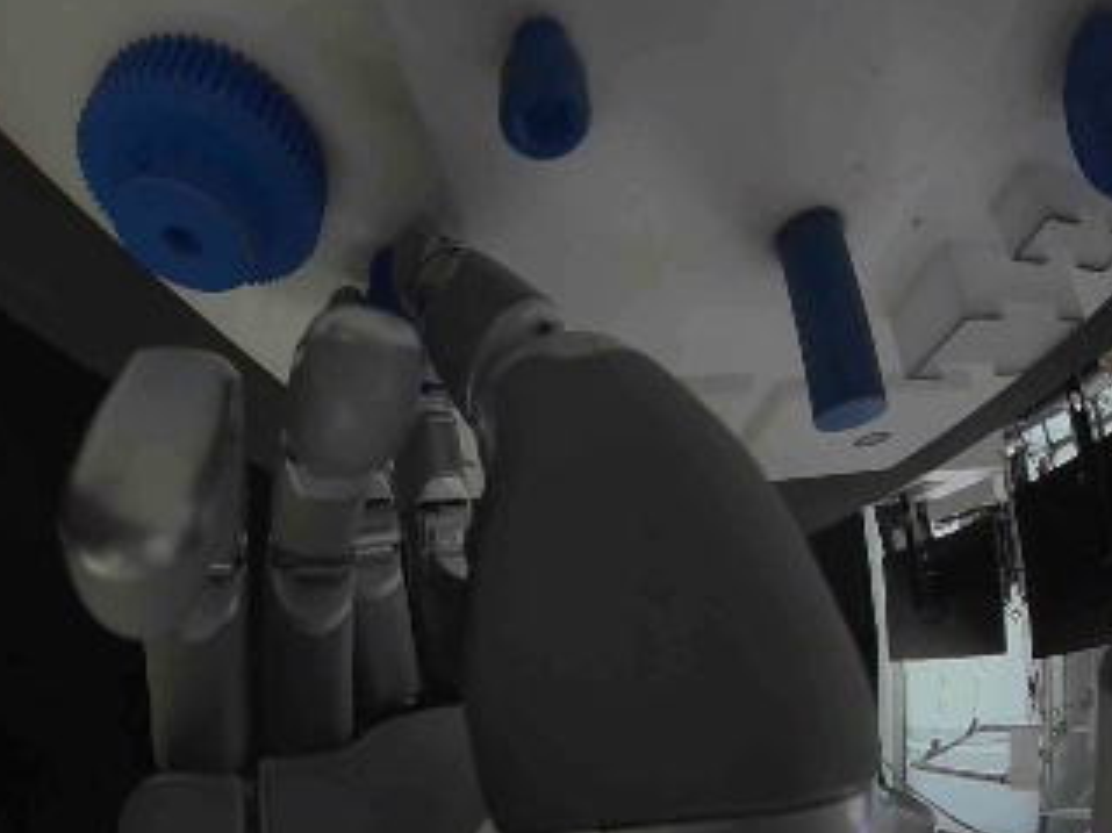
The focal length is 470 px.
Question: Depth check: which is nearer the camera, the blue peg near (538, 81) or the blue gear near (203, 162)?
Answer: Between the blue gear near (203, 162) and the blue peg near (538, 81), the nearer to the camera turns out to be the blue peg.

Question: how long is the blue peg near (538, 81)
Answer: The object referred to as the blue peg near (538, 81) is roughly 1.8 centimeters long.

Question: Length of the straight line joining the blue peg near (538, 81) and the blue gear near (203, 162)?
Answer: The 3D distance between the blue peg near (538, 81) and the blue gear near (203, 162) comes to 6.8 centimeters.

